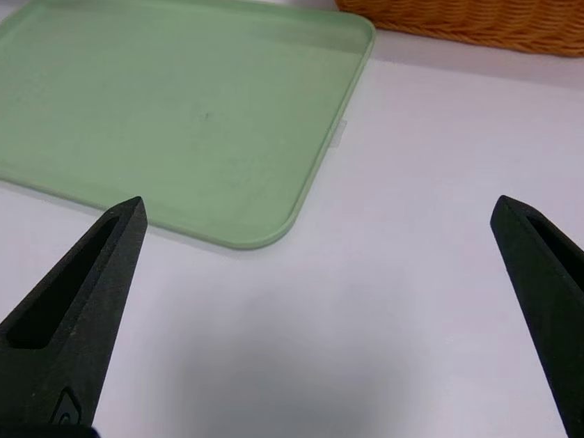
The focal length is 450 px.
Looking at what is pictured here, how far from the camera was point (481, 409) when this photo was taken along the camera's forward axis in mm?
228

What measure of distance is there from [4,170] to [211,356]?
23.2 cm

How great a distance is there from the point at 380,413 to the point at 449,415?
0.113ft

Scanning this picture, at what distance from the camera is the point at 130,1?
1.556 ft

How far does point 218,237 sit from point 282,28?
23.4 cm

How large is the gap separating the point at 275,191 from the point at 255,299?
0.08m

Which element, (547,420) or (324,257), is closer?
(547,420)

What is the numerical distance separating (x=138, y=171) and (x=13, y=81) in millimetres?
185

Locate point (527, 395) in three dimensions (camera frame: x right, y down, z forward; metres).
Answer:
(0.121, 0.090, 0.231)

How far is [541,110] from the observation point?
13.75 inches

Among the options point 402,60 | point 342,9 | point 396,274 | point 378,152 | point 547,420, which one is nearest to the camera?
point 547,420

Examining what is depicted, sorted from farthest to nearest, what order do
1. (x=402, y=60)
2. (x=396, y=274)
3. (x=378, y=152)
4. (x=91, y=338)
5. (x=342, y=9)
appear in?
(x=342, y=9) > (x=402, y=60) > (x=378, y=152) > (x=396, y=274) > (x=91, y=338)

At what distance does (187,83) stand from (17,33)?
0.21m

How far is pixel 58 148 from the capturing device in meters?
0.36

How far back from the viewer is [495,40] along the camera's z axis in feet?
1.27

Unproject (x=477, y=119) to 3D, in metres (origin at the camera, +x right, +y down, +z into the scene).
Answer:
(0.140, -0.075, 0.348)

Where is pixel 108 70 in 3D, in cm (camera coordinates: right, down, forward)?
(-16.7, -13.5, 40.8)

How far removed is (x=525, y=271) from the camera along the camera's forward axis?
10.3 centimetres

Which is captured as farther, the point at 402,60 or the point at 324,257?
the point at 402,60

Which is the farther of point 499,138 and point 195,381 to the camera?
point 499,138

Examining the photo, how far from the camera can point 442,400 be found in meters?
0.23

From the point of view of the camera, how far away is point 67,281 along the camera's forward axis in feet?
0.28

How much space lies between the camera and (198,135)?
0.35 meters
